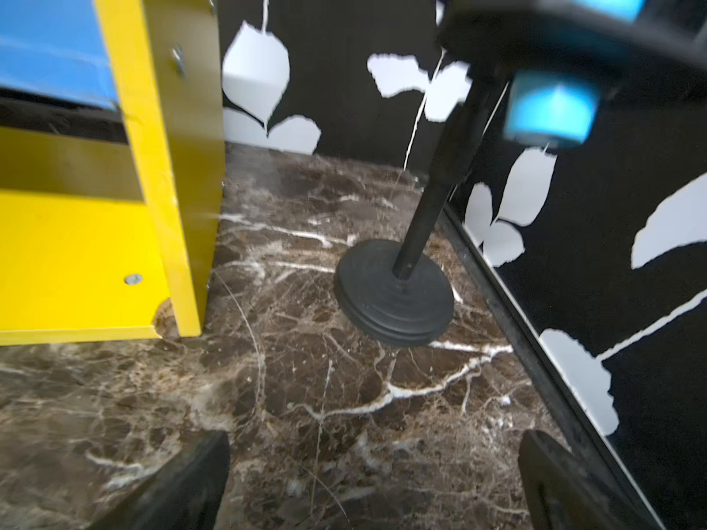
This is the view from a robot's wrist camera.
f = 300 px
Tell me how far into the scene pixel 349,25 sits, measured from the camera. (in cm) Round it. 35cm
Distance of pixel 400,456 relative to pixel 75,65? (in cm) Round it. 22cm
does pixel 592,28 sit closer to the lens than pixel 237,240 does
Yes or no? yes
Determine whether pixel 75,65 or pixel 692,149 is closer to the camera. pixel 75,65
